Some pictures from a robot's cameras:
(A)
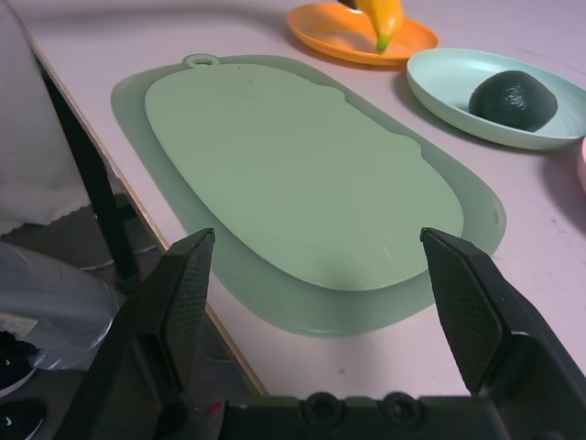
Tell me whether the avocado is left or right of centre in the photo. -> right
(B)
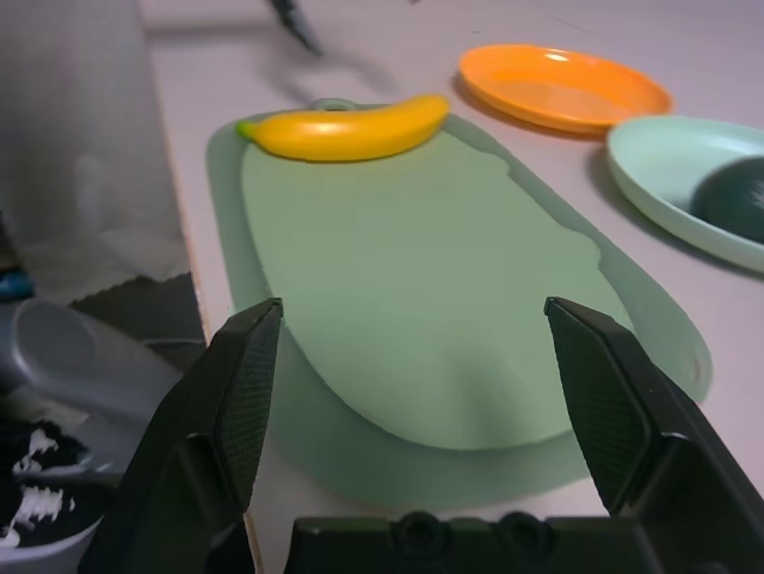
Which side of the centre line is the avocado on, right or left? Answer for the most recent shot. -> right
